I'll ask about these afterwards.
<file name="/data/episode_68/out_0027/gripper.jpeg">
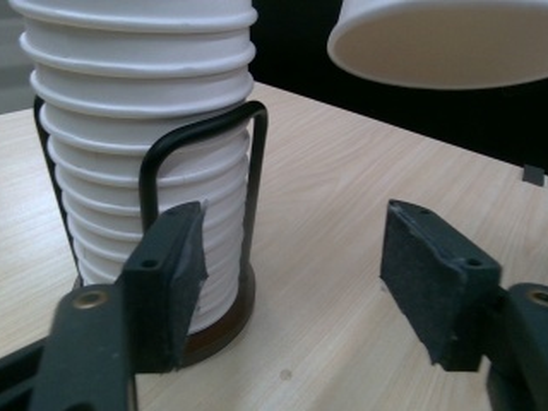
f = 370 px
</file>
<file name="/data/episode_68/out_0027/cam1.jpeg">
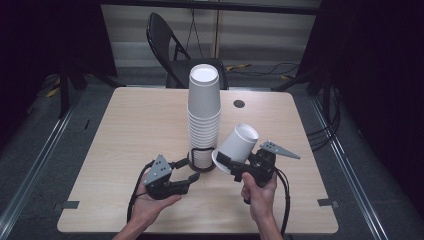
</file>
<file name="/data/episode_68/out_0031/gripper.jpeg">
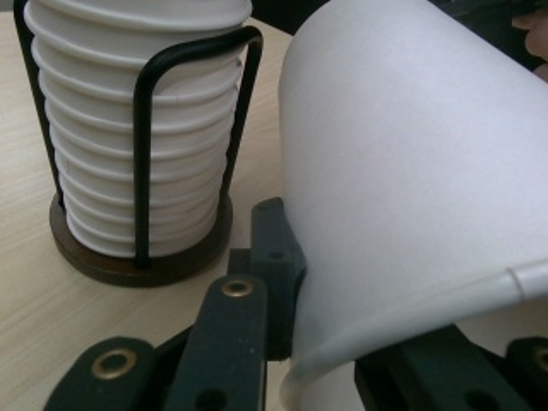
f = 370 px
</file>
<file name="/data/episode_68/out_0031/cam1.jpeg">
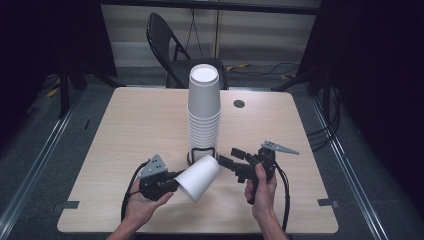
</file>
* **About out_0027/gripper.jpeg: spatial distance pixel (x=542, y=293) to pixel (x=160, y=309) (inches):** 2.8
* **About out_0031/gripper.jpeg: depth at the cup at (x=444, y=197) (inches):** 2.6
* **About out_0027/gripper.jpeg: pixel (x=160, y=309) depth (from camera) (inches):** 2.9
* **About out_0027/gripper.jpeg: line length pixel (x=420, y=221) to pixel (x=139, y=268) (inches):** 2.5
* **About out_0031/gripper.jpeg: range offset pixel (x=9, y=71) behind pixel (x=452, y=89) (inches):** 9.6
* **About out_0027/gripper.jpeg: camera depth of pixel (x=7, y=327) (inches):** 7.7
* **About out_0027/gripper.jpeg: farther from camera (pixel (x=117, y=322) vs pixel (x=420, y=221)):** pixel (x=420, y=221)
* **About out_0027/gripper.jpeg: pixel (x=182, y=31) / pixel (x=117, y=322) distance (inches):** 3.5
